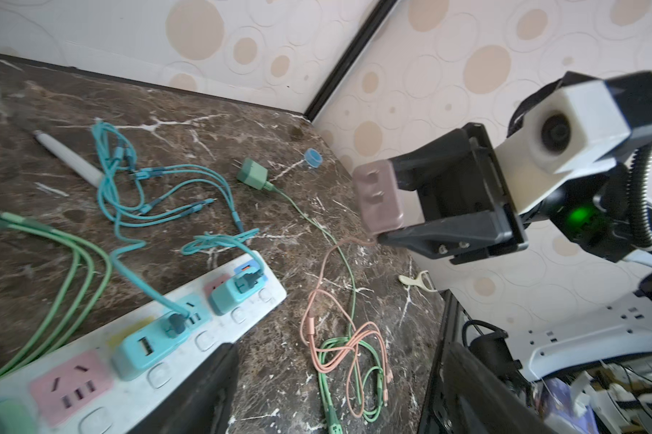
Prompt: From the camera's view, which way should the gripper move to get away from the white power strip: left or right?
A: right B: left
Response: A

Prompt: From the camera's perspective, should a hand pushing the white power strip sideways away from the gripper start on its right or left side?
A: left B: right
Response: B

